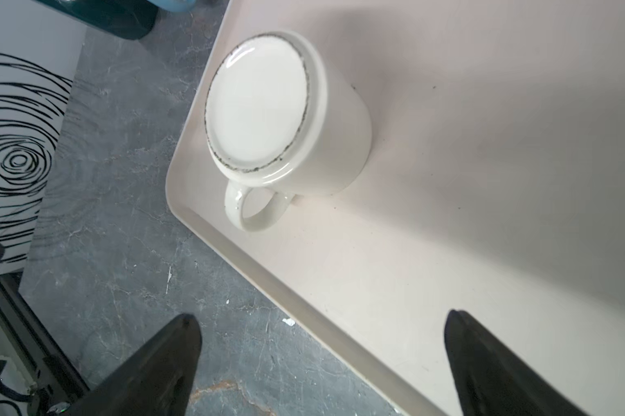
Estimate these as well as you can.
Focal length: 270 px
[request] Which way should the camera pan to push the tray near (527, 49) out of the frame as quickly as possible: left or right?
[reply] left
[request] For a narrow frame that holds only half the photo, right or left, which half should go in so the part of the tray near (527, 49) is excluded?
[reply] left
